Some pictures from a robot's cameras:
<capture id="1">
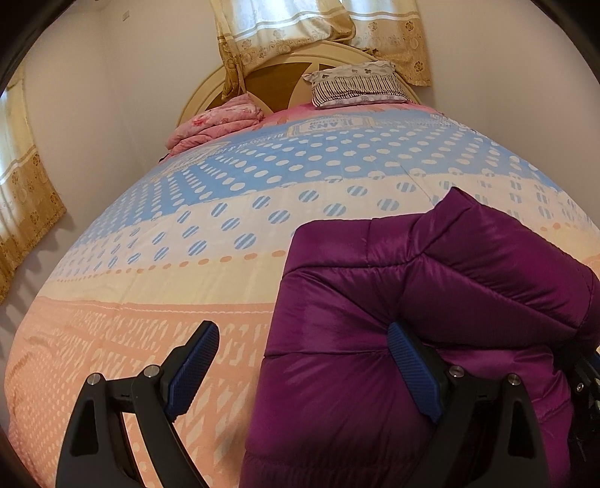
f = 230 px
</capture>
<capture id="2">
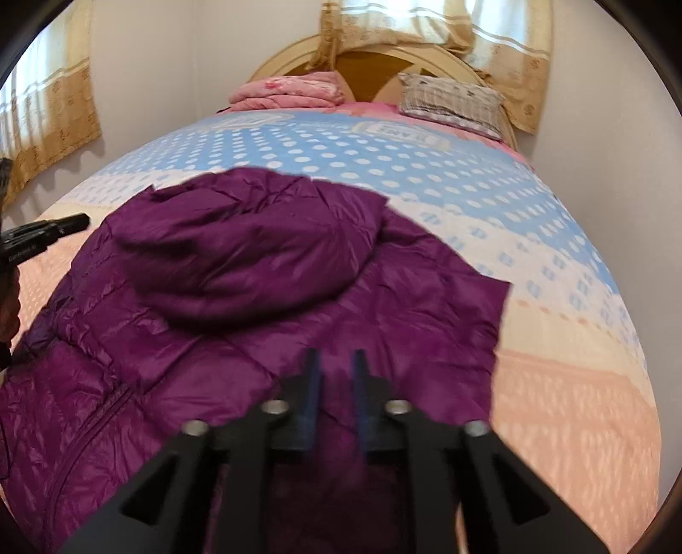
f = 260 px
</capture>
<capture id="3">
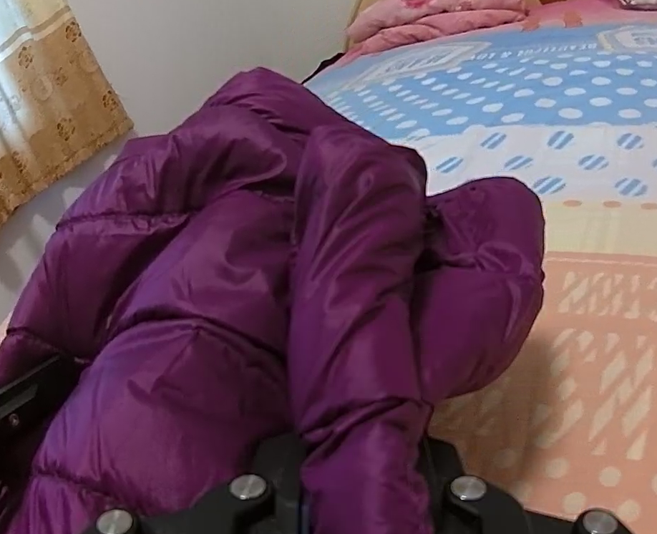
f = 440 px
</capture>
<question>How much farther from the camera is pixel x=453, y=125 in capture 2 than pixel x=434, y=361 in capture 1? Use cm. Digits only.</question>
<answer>90.6</answer>
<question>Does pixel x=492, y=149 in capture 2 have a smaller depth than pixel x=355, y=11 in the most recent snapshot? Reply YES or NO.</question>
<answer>YES</answer>
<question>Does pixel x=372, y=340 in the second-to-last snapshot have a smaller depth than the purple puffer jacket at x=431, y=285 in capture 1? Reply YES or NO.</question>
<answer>NO</answer>
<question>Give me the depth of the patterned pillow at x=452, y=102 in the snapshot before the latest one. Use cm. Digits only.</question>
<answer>96.2</answer>
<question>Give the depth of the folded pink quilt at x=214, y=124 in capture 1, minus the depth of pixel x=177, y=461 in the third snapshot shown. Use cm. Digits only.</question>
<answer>94.9</answer>
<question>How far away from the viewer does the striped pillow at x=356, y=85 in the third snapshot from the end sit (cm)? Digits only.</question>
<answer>102.3</answer>
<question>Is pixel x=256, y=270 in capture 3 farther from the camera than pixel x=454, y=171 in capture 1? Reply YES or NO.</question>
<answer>NO</answer>
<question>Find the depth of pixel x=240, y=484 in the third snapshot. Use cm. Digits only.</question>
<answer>7.7</answer>
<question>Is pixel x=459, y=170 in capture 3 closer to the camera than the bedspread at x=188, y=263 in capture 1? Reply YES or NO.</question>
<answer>NO</answer>
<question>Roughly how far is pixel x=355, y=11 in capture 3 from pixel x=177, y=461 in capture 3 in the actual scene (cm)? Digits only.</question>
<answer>208.6</answer>
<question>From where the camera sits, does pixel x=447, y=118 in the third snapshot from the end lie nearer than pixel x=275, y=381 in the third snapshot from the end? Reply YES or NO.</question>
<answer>NO</answer>
